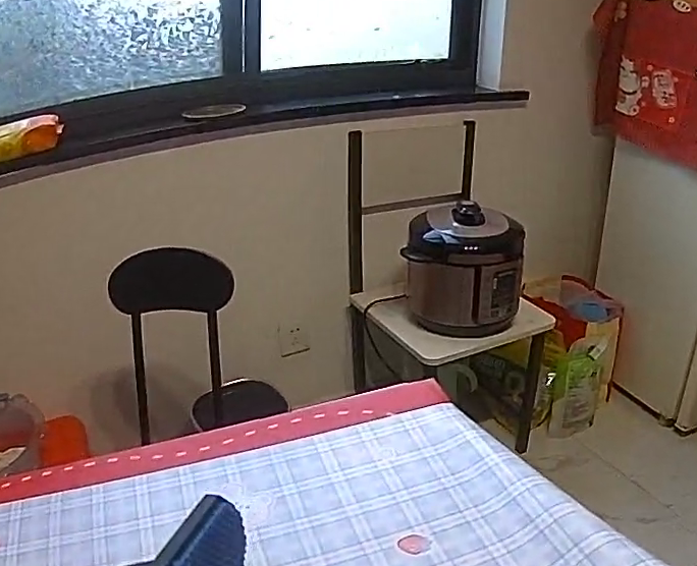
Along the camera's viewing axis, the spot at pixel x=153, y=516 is 0.6 m out.
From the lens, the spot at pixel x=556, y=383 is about 1.7 m away.
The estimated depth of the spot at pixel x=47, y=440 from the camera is 1.3 m.
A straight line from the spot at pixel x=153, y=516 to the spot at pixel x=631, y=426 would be 1.6 m long.
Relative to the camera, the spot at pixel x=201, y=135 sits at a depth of 1.3 m.
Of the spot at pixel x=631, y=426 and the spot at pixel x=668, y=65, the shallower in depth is the spot at pixel x=668, y=65.
